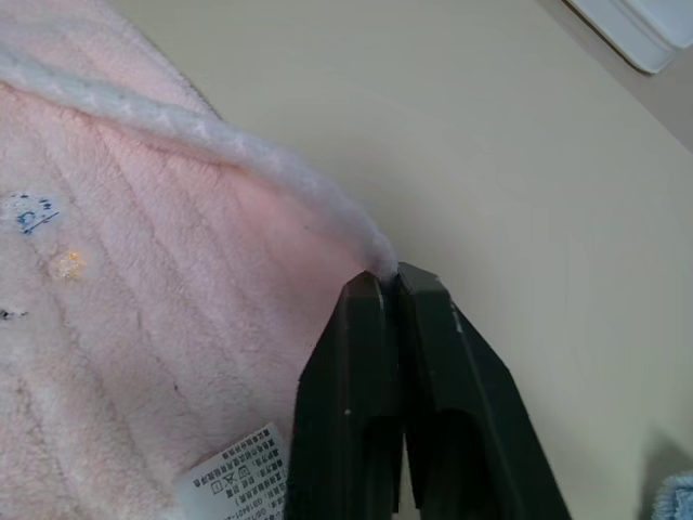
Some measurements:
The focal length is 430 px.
the care label at pixel (x=233, y=483) camera distance (inches) = 3.4
the surface at (x=192, y=294) camera distance (inches) = 3.9
the surface at (x=396, y=277) camera distance (inches) = 3.4
the surface at (x=179, y=480) camera distance (inches) = 3.3
the surface at (x=218, y=455) camera distance (inches) = 3.5
the surface at (x=180, y=222) camera distance (inches) = 4.1
3D dist the care label at pixel (x=233, y=483) to the surface at (x=180, y=222) (inches) = 2.3
range to the surface at (x=205, y=174) (inches) = 4.3
